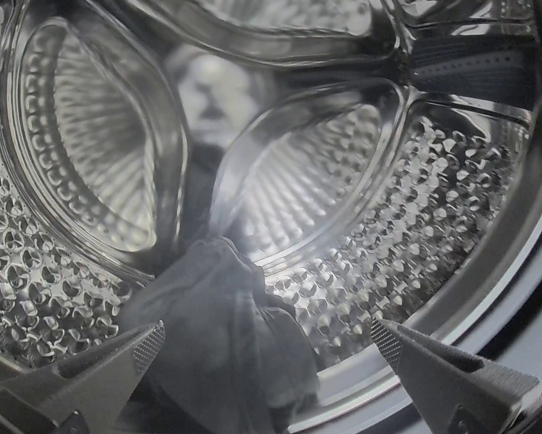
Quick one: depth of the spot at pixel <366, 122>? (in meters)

0.271 m.

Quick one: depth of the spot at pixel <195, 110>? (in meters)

0.185 m.

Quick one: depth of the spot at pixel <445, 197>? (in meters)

0.215 m.

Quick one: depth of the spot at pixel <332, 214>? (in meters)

0.333 m.

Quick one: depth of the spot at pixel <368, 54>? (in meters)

0.216 m.

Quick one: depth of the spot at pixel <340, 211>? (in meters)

0.332 m.

